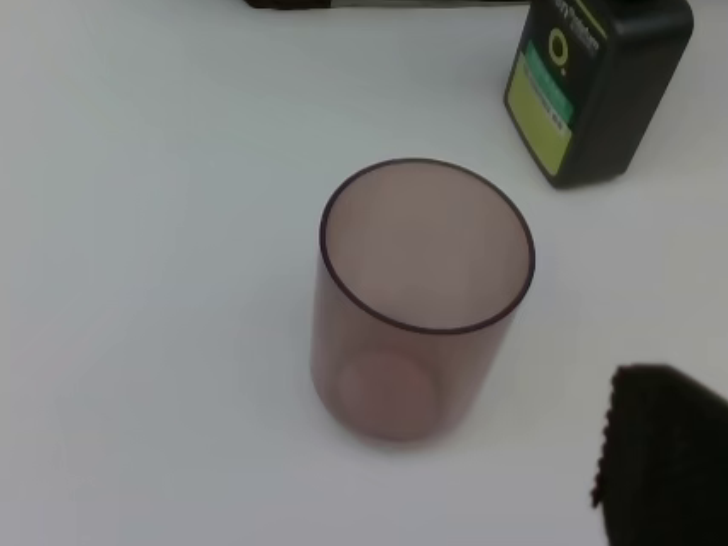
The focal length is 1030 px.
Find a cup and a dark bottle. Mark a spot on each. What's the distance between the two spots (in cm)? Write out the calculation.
Cup: at (427, 249), depth ≈ 37.9 cm
Dark bottle: at (609, 28), depth ≈ 39.1 cm
Gap in the image plane ≈ 10.8 cm
Depth gap = 39.1 - 37.9 = 1.2 cm
Total distance = sqrt(gap in the image plane^2 + depth gap^2) = sqrt(10.8^2 + 1.2^2) = 10.9 cm
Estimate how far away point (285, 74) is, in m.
0.51
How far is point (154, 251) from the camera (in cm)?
43.4
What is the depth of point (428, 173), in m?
0.35
